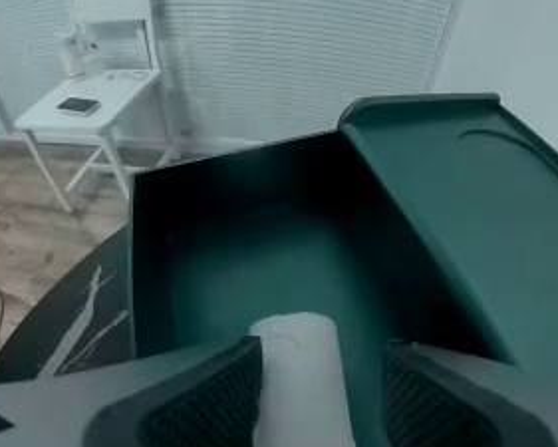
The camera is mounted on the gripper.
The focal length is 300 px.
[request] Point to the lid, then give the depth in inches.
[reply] (521, 253), 5 in
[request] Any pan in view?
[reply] no
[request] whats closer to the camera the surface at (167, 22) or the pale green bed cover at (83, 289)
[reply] I can't find the pale green bed cover in this picture.
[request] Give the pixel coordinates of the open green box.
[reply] (235, 179)
